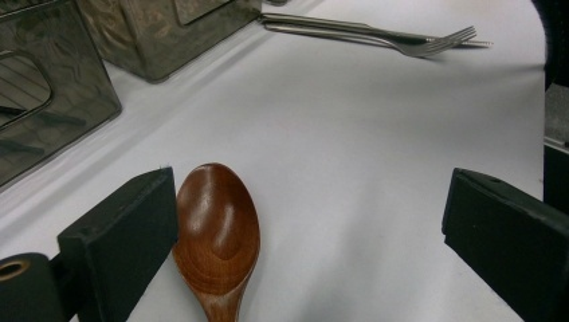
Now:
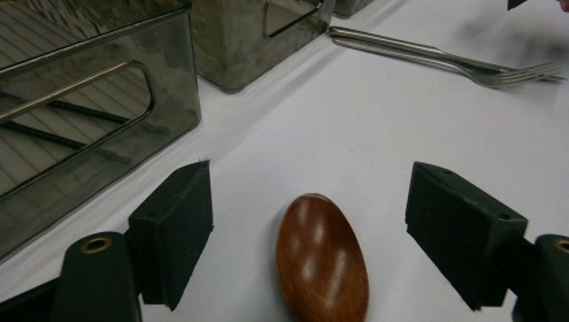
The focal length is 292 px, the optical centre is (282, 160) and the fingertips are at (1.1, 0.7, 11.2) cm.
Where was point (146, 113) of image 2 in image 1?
[46, 104]
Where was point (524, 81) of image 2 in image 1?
[444, 47]
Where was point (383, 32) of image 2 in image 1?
[314, 14]
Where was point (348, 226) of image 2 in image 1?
[244, 190]
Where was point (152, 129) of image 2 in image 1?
[62, 120]
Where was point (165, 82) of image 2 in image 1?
[65, 72]
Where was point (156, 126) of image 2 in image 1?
[66, 116]
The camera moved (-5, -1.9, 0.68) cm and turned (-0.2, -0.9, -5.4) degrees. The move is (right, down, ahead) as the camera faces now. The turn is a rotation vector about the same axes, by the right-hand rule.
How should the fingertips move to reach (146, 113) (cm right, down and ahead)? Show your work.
Same point in image 1: (46, 104)
Lens distortion: small
With the camera's turn undone = (46, 104) rotated by (0.2, 0.9, 5.4) degrees = (60, 82)
Disparity in x = 60 − 146 = -86 px
Pixels from centre = 60 − 282 = -222 px
Depth = (focal length × move right − pixels from centre × move ahead) / disparity = (292 × (-5) − (-222) × 0.68) / (-86) = (-1460 − (-150.96)) / (-86) = -1309.04 / (-86) = 15.2 cm
Right of the camera = (x − centre x) × depth / focal length = (146 − 282) × 15.2 / 292 = -7.1 cm
Down from the camera = (y − centre y) × depth / focal length = (113 − 160) × 15.2 / 292 = -2.4 cm
Offset = (right, down, depth) − fingertips = (-7.1, -2.4, 15.2) − (1.1, 0.7, 11.2) = (-8.2, -3.1, 4.0) cm
Would the fingertips close on that exact spot? no
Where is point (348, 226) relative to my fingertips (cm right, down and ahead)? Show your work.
Same point in image 1: (244, 190)
Lens distortion: small
With the camera's turn undone = (244, 190) rotated by (0.2, 0.9, 5.4) degrees = (246, 185)
Disparity in x = 246 − 348 = -102 px
Pixels from centre = 246 − 282 = -36 px
Depth = (focal length × move right − pixels from centre × move ahead) / disparity = (292 × (-5) − (-36) × 0.68) / (-102) = (-1460 − (-24.48)) / (-102) = -1435.52 / (-102) = 14.1 cm
Right of the camera = (x − centre x) × depth / focal length = (348 − 282) × 14.1 / 292 = 3.2 cm
Down from the camera = (y − centre y) × depth / focal length = (226 − 160) × 14.1 / 292 = 3.2 cm
Offset = (right, down, depth) − fingertips = (3.2, 3.2, 14.1) − (1.1, 0.7, 11.2) = (2.1, 2.5, 2.9) cm
Would the fingertips close on that exact spot? no
